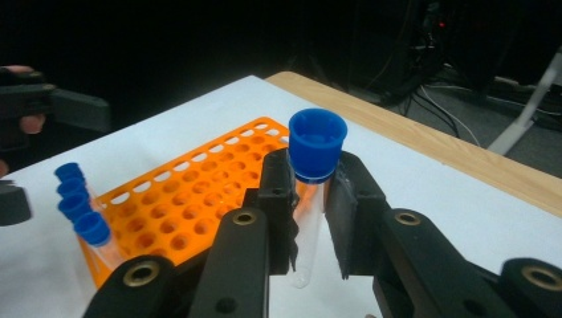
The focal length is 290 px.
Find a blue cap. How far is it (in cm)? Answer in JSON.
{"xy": [317, 126], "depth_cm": 7.4}
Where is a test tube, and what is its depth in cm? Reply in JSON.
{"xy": [92, 229], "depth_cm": 17.0}
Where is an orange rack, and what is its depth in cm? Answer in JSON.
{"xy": [165, 210], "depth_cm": 27.4}
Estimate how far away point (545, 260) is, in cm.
26.3
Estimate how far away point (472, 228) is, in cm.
29.2
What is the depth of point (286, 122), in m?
0.46
